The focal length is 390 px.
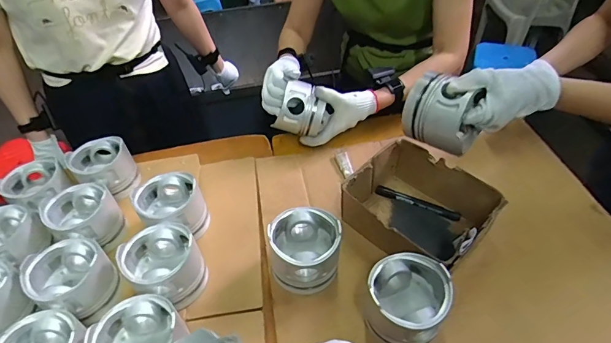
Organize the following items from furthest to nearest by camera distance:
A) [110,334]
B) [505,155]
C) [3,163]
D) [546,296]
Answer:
[3,163]
[505,155]
[546,296]
[110,334]

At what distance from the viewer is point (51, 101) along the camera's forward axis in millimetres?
977

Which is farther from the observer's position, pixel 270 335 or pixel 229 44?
pixel 229 44

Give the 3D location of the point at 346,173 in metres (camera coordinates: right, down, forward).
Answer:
(0.078, 0.004, 0.746)

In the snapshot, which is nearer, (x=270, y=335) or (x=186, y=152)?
(x=270, y=335)

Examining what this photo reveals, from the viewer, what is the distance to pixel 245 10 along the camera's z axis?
5.962 feet

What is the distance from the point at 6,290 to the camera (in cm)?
53.7

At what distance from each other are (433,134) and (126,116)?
758 mm

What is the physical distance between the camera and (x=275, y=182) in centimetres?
74.7

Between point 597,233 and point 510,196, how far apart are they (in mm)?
132

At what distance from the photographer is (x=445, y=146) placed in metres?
0.544

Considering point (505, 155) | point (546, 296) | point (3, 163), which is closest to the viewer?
point (546, 296)

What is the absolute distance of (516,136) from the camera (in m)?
0.764

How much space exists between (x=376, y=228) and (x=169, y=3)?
2.810 ft

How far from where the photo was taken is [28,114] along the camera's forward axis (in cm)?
93.1

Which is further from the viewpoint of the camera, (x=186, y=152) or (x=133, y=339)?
(x=186, y=152)

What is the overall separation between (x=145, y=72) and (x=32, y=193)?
0.396 metres

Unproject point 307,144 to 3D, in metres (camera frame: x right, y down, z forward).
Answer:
(0.004, -0.055, 0.797)

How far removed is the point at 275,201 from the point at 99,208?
0.287 m

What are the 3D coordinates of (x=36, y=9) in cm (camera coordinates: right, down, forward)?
(-52.9, -31.9, 77.5)

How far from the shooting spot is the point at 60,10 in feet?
2.550

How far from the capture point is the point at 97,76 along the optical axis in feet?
2.988

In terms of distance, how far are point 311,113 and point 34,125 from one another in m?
0.697
